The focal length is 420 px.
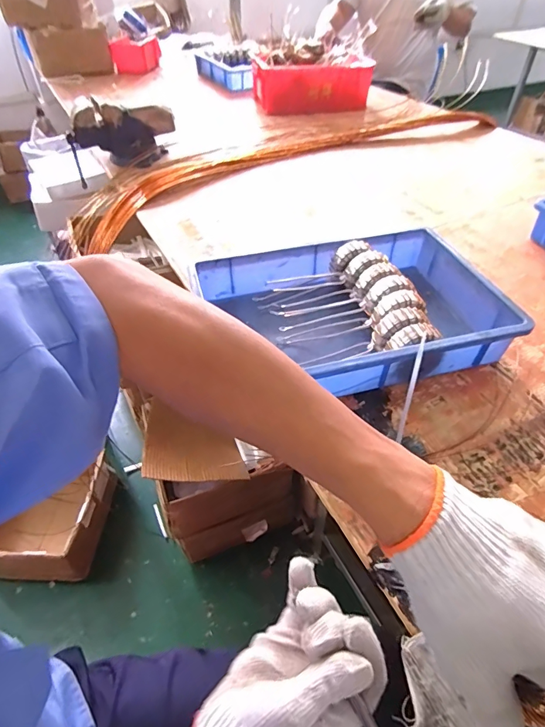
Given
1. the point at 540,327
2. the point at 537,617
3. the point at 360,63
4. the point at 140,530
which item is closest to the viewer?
the point at 537,617

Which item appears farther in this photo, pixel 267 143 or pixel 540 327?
pixel 267 143

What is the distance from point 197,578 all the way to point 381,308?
0.896m

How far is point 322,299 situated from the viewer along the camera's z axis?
663 millimetres

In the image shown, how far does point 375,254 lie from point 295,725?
0.601 metres

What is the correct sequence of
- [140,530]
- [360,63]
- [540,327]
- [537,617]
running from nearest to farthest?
[537,617] < [540,327] < [140,530] < [360,63]

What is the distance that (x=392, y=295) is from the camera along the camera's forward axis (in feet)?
2.014

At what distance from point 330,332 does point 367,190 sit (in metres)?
0.560

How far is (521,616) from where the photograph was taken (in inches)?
8.19

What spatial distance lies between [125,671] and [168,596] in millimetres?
659

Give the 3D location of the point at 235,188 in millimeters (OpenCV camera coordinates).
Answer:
(-93, -443, 1061)

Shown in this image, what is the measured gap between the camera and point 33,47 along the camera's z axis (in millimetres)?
1767

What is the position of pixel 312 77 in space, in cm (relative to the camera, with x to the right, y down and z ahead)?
(13.2, -94.4, 138.2)

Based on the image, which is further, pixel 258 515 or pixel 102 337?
pixel 258 515

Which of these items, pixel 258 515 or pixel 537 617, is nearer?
pixel 537 617

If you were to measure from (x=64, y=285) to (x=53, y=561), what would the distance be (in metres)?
1.042

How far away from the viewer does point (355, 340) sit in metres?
0.637

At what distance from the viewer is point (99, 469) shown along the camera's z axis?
3.859 ft

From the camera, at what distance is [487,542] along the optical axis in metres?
0.227

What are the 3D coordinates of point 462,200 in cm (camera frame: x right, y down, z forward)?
(44.0, -37.9, 97.3)

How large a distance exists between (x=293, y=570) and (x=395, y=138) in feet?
4.246

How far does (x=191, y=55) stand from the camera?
2.079m

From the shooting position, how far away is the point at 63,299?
0.238 metres
